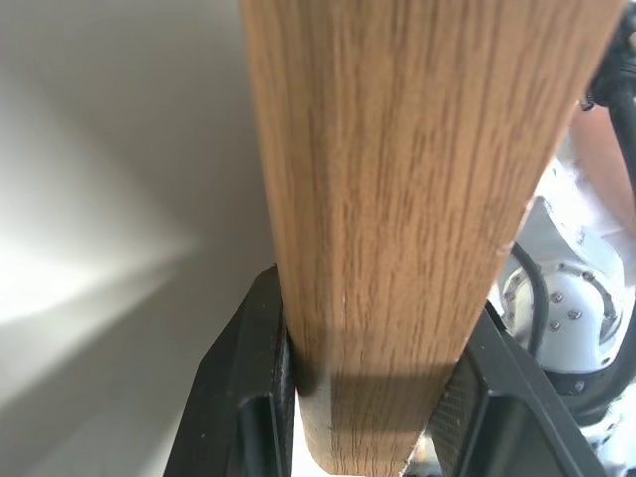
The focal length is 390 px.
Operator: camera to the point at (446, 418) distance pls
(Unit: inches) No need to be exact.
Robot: About 3 in.
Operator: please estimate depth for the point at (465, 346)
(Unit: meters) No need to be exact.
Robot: About 0.06 m.
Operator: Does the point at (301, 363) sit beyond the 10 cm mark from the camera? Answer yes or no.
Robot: No.
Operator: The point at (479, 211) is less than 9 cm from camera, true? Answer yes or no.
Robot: Yes.
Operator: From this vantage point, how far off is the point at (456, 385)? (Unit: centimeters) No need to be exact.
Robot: About 6 cm.
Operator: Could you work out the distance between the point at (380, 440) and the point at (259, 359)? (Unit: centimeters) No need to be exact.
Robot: About 4 cm.
